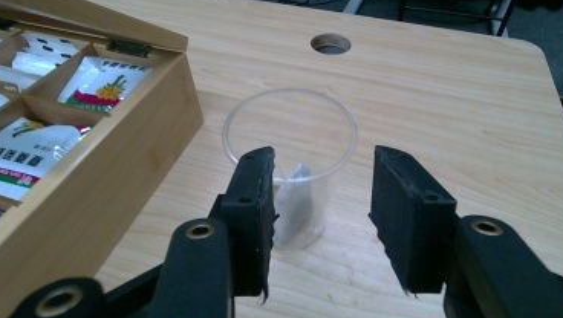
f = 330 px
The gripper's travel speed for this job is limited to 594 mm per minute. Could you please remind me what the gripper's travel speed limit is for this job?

The gripper's travel speed limit is 594 mm per minute.

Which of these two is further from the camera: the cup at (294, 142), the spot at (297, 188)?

The cup.

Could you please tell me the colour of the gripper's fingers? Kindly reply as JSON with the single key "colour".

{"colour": "black"}

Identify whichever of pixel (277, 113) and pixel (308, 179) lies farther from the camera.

Pixel (277, 113).

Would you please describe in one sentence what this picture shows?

A two-fingered gripper is held over a clear plastic cup with a pale, flat item inside, on a light wooden table beside an open wooden box of packets.

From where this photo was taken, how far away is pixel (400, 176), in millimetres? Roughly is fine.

About 84 millimeters.

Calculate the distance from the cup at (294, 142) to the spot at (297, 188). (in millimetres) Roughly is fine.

About 58 millimeters.

